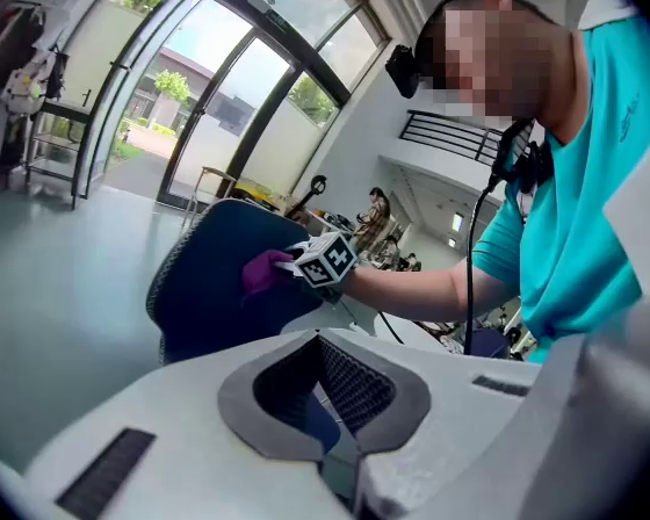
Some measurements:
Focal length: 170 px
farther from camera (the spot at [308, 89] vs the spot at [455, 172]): The spot at [455, 172]
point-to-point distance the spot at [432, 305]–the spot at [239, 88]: 262 centimetres
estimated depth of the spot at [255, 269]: 40 centimetres
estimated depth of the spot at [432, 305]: 33 centimetres
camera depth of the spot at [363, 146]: 269 centimetres
